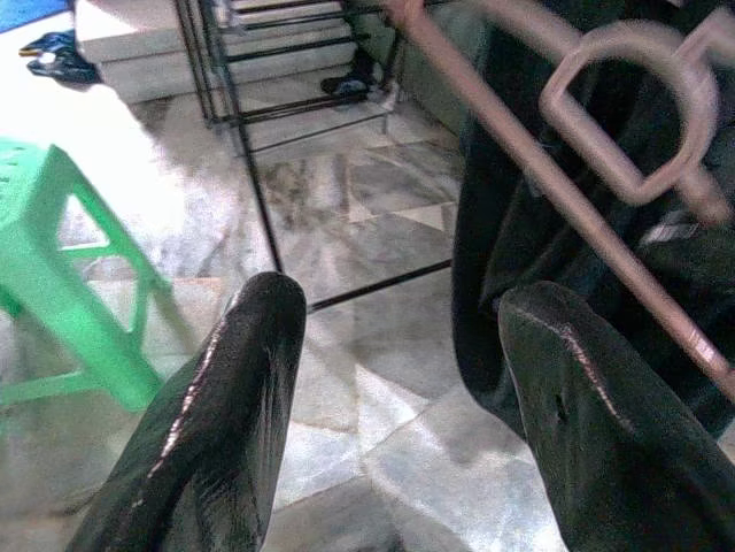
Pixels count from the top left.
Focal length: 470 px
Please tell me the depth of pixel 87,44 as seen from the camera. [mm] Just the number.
1383
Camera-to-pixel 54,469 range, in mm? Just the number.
795
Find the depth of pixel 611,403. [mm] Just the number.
62
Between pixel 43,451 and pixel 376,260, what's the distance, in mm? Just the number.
735
